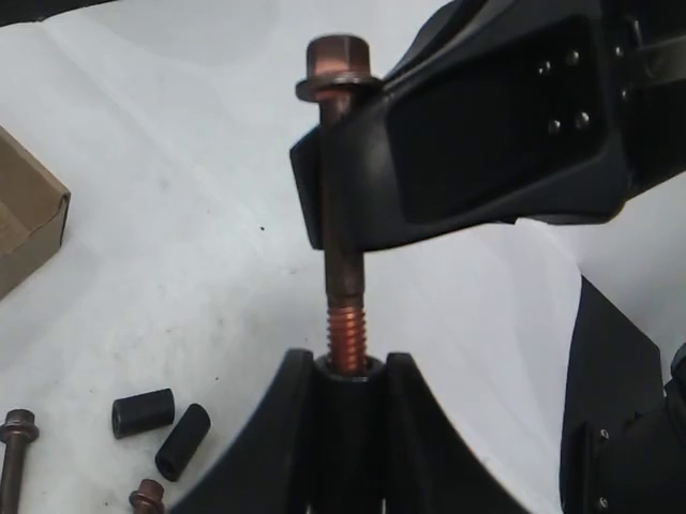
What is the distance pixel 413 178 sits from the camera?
0.11 meters

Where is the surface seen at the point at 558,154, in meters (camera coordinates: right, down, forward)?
(0.047, -0.017, 0.116)

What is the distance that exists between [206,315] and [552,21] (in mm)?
262

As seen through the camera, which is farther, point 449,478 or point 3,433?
point 3,433

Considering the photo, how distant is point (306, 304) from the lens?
35.7 centimetres

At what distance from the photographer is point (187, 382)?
291 mm

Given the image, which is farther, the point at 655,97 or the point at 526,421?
the point at 526,421

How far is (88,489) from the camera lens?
0.24 meters

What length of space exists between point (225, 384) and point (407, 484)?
0.758 ft

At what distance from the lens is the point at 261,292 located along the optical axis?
34.7 centimetres

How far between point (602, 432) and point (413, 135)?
0.40 metres

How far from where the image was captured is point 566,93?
114 millimetres

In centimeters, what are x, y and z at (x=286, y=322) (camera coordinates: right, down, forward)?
(-3.7, 5.7, 34.1)

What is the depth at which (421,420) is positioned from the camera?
9.0 centimetres

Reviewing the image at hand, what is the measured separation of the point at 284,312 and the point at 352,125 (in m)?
0.25

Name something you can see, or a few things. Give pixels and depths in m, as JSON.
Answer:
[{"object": "short black cylindrical sleeve", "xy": [352, 418], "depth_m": 0.100}]

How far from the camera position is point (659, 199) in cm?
50.8
